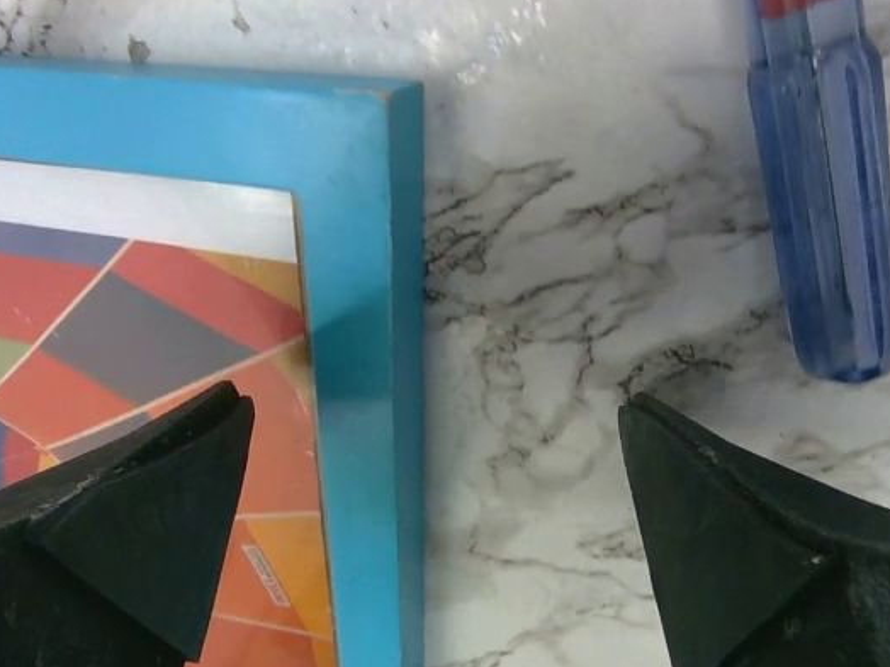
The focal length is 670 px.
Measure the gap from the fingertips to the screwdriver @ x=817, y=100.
roughly 3.7 inches

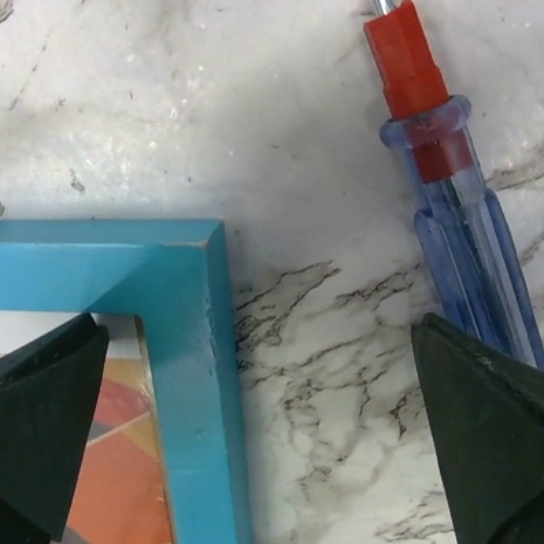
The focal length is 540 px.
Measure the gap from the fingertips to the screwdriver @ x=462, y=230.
roughly 2.4 inches

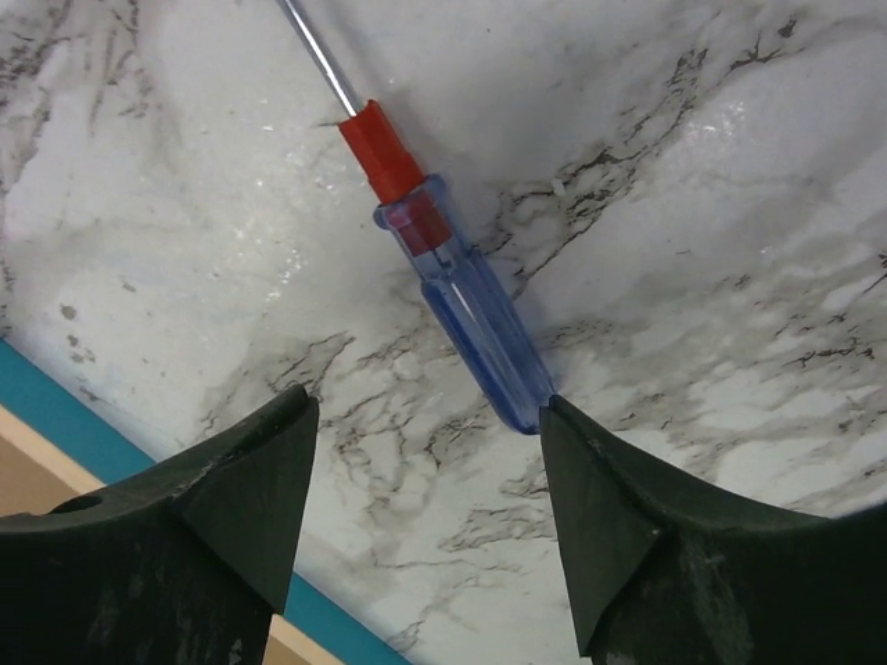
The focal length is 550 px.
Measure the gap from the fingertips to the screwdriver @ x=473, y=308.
roughly 1.2 inches

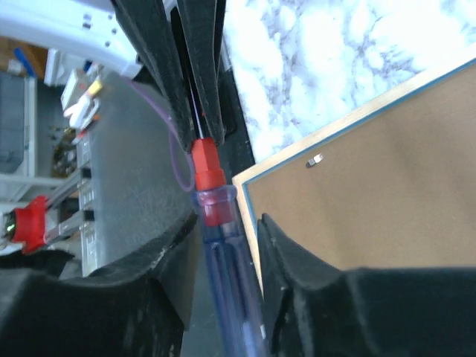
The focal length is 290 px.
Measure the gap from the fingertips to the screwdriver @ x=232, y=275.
roughly 1.4 inches

